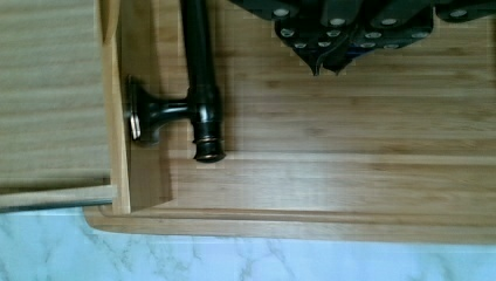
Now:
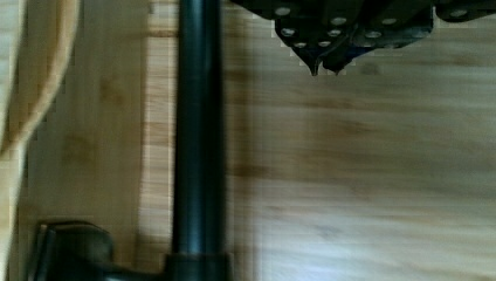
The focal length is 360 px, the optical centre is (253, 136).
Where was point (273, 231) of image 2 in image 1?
[243, 87]
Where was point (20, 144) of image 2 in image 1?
[111, 36]
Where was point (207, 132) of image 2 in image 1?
[201, 27]
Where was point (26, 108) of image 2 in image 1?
[108, 18]
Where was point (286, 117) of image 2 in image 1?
[246, 18]
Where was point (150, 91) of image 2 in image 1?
[156, 7]
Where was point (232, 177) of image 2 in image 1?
[216, 58]
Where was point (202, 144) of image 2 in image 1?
[200, 33]
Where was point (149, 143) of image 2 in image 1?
[161, 42]
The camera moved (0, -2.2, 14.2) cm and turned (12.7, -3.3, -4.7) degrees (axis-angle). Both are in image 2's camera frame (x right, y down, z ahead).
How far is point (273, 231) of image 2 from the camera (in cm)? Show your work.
Match in image 1: (243, 87)
Lens distortion: small
Without the rotation = (243, 87) rotated by (-12.7, 3.3, 4.7) degrees = (265, 167)
Disparity in y = 167 - 231 = -64 px
Pixels from centre = 167 - 136 = 31 px
Depth = (focal length * move down - pixels from centre * move ahead) / disparity = (360 * (-2.2) - 31 * 14.2) / (-64) = (-792 - 440.2) / (-64) = -1232.2 / (-64) = 19.3 cm
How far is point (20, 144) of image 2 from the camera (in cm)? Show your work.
Match in image 1: (111, 36)
Lens distortion: small
Without the rotation = (111, 36) rotated by (-12.7, 3.3, 4.7) degrees = (144, 110)
Disparity in x = 144 - 20 = 124 px
Pixels from centre = 144 - 253 = -109 px
Depth = (focal length * move right - pixels from centre * move ahead) / disparity = (360 * 0 - (-109) * 14.2) / 124 = (0 - (-1547.8)) / 124 = 1547.8 / 124 = 12.5 cm
